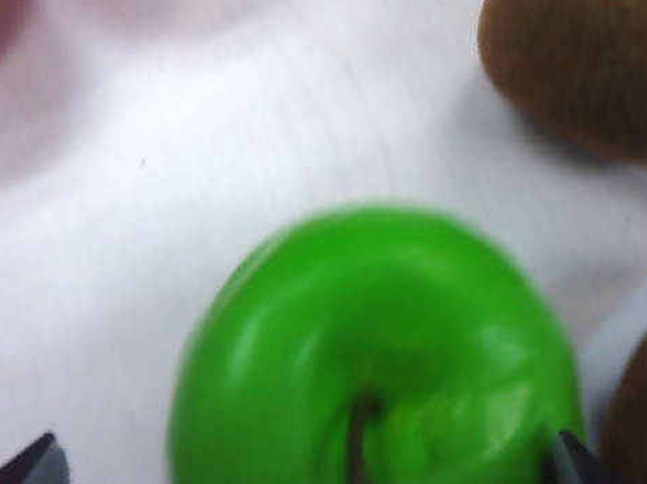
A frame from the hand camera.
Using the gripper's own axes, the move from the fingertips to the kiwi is 0.07 meters right, 0.04 meters up and 0.07 meters forward.
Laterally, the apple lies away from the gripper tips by 0.01 meters right.
